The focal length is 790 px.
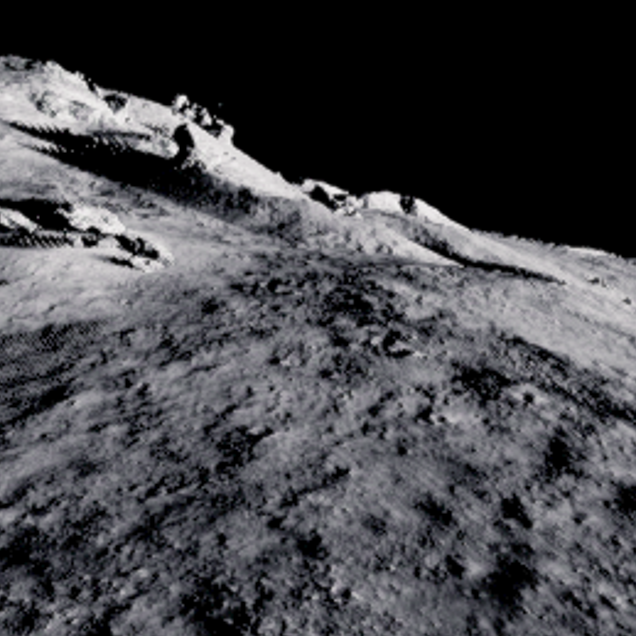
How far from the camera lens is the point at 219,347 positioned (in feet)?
70.7

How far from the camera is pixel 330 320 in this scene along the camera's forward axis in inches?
1023

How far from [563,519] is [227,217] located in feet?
153

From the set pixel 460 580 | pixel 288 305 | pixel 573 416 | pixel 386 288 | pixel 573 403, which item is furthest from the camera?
pixel 386 288

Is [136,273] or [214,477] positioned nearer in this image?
[214,477]

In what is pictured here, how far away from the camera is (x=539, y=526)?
11357 mm

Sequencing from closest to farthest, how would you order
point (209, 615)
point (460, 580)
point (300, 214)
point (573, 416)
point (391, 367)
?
point (209, 615)
point (460, 580)
point (573, 416)
point (391, 367)
point (300, 214)

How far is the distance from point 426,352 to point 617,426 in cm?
682

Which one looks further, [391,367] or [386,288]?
[386,288]

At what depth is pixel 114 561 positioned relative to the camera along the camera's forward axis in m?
9.98

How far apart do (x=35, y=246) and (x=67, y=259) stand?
126 cm

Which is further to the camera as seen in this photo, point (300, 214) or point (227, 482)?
point (300, 214)

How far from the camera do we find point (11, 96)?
77.2 metres

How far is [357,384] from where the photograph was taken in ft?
63.4

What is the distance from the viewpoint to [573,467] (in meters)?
14.5

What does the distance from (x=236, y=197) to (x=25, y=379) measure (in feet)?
143

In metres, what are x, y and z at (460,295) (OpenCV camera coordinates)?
(6.56, -1.02, 35.57)

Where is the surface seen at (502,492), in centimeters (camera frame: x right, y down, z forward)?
(297, 270, 1268)

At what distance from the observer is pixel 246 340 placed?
2247cm

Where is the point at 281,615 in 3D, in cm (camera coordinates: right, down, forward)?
(-24, 287, 874)

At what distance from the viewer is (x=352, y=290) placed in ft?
104

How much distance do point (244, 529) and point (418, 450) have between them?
461cm

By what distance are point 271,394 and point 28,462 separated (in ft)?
18.5
